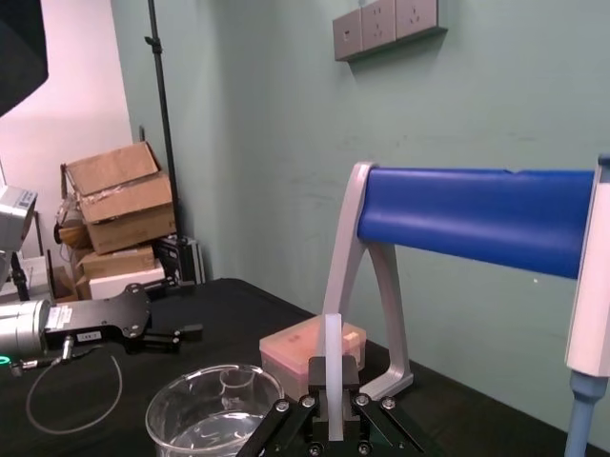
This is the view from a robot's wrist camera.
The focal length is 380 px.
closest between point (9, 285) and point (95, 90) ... point (9, 285)
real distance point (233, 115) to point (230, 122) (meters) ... 0.04
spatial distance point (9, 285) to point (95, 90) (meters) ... 1.62
